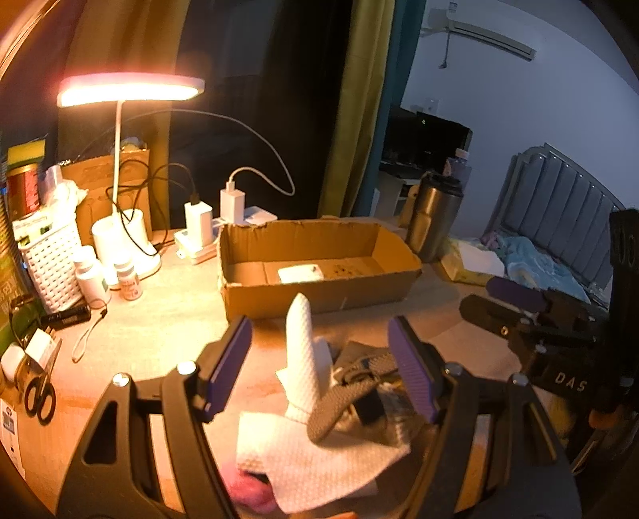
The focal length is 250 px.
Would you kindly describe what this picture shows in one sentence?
A dark gripper with purple-tipped jaws reaches over a lamp-lit table holding a pile of cloth items, an open box, a metallic bottle and various small objects, with a bed in the background.
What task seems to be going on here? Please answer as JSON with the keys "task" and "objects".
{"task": "handling a pile of cloth items with grippers, possibly to sort them or put them in the box", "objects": ["cloth items", "open box", "grippers"]}
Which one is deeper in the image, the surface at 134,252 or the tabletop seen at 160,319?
the surface at 134,252
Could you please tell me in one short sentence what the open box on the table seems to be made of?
It seems to be made of brown cardboard.
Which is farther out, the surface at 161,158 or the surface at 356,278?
the surface at 161,158
